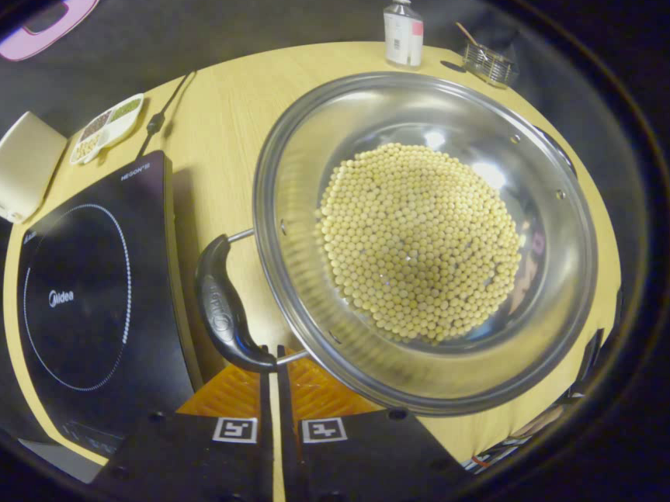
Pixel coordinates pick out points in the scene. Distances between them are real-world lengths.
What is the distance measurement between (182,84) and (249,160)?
29.9 cm

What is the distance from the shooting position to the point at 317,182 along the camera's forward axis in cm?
19.2

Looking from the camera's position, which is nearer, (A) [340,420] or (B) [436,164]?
(A) [340,420]

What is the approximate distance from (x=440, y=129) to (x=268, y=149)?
0.174 meters

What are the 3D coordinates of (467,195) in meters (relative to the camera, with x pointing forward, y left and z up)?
(0.198, -0.124, 0.055)

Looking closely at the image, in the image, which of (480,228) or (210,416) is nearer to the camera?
(210,416)

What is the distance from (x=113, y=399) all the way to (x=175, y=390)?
66 mm

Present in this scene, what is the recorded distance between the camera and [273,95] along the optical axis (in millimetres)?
260

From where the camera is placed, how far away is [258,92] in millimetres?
264

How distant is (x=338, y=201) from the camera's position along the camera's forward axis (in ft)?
0.647

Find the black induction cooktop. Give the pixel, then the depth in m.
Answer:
[85,297], 0.115 m

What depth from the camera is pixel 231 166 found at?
217mm

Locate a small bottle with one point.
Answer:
[402, 29]

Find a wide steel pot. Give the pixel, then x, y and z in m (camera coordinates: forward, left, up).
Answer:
(310, 142), at (0.170, 0.014, 0.092)

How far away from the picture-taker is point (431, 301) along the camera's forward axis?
0.173 meters

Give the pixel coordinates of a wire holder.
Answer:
(487, 63)

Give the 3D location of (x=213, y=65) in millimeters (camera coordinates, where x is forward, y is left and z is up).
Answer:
(308, 202, 416)

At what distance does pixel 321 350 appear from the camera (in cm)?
10.8

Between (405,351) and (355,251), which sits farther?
(355,251)

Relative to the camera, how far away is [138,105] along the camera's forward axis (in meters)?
0.246

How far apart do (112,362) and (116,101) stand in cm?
54.0
